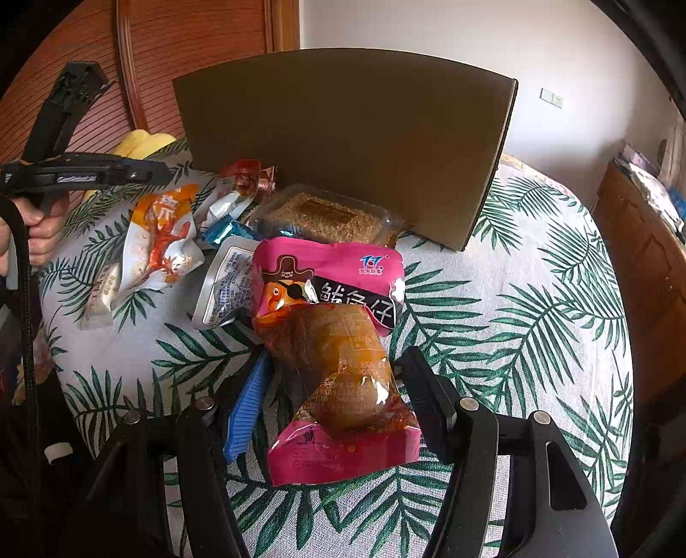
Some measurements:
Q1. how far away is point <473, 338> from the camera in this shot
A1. Depth: 13.1 centimeters.

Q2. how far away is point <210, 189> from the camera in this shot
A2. Depth: 23.1 centimeters.

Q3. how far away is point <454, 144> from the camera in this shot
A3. Depth: 11.9 centimeters.

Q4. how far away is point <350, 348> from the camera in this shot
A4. Depth: 9.3 centimeters.

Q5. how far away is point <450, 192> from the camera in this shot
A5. Depth: 14.3 centimeters.

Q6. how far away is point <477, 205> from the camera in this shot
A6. Depth: 13.9 centimeters.

